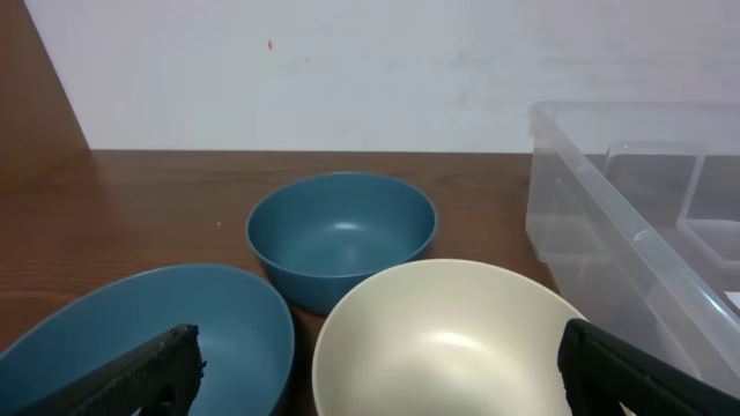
Question: Tell me whether the jaws would still fall short of the container near (613, 154) once pushed 20cm along their axis. Answer in JSON.
Answer: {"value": true}

Question: Could you work out how far sideways the hand must move to line up with the container near (613, 154)? (Unit: centimetres) Round it. Answer in JSON. Use signs: + is left.
Answer: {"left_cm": -25}

